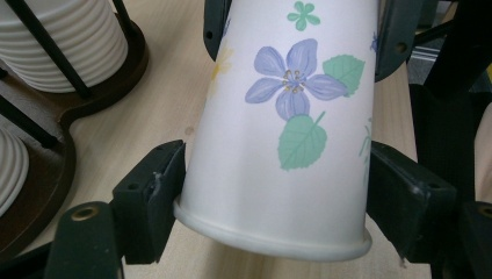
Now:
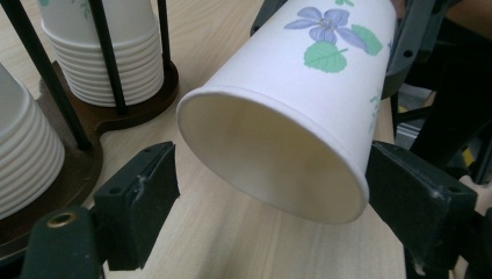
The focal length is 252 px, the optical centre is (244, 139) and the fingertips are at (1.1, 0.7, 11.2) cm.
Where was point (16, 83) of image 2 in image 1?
out of view
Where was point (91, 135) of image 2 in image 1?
[55, 129]
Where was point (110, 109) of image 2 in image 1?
[71, 94]
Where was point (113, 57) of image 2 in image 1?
[45, 33]
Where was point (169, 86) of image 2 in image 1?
[136, 54]
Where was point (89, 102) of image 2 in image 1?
[45, 90]
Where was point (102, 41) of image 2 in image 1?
[21, 16]
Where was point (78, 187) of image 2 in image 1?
[49, 191]
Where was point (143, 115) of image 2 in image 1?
[111, 95]
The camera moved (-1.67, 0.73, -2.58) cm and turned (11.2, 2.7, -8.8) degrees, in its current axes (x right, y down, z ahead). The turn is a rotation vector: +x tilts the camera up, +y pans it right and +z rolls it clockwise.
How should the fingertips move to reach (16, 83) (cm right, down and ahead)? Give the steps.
Same point in image 1: out of view, so can't triangulate
Depth by eye ~ 12.3 cm
Right of the camera ~ -11.3 cm
Down from the camera ~ -2.8 cm
Offset = (right, down, depth) - fingertips = (-11.3, -2.8, 12.3) - (1.1, 0.7, 11.2) = (-12.4, -3.5, 1.1) cm
Is that point where the fingertips would close? no
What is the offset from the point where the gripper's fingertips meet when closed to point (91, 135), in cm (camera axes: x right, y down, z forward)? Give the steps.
Same point in image 1: (55, 129)
Lens distortion: small
Corrected for the turn = (55, 129) rotated by (-11.2, -2.7, 8.8) degrees = (36, 148)
Parallax in x = 36 - 91 = -55 px
Pixels from centre = 36 - 244 = -208 px
Depth = (focal length * move right - pixels from centre * move ahead) / parallax = (252 * (-1.67) - (-208) * (-2.58)) / (-55) = (-420.84 - 536.64) / (-55) = -957.48 / (-55) = 17.4 cm
Right of the camera = (x - centre x) * depth / focal length = (91 - 244) * 17.4 / 252 = -10.6 cm
Down from the camera = (y - centre y) * depth / focal length = (135 - 139) * 17.4 / 252 = -0.3 cm
Offset = (right, down, depth) - fingertips = (-10.6, -0.3, 17.4) - (1.1, 0.7, 11.2) = (-11.7, -1.0, 6.2) cm
Is that point where the fingertips would close? no
